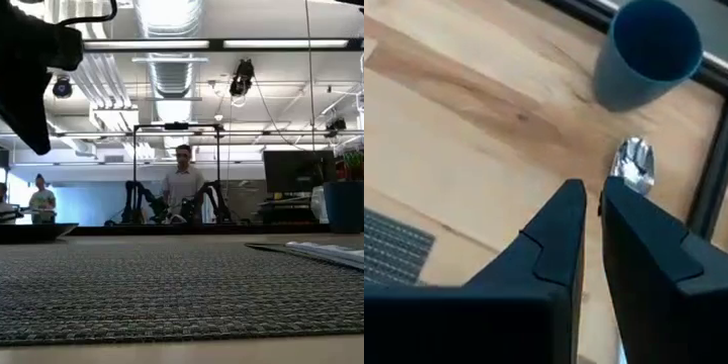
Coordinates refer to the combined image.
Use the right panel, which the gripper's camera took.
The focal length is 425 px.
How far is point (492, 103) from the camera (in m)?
0.405
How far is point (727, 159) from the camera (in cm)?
41.6
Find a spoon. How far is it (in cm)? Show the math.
Location: (635, 165)
Opposite edges: (616, 154), (654, 172)
Span in the image = sqrt((654 - 616)^2 + (172 - 154)^2) = 42 px
Actual span: about 4.0 cm
Distance = focal length * actual span / span in the image = 425 * 4.0 / 42 = 40.5 cm
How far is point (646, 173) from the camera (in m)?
0.407
